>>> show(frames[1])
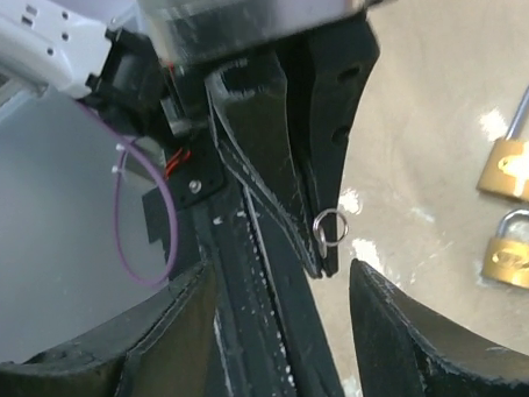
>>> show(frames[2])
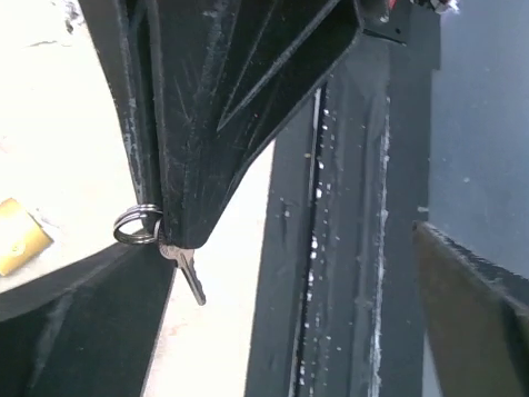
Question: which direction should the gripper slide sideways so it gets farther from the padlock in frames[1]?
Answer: Left

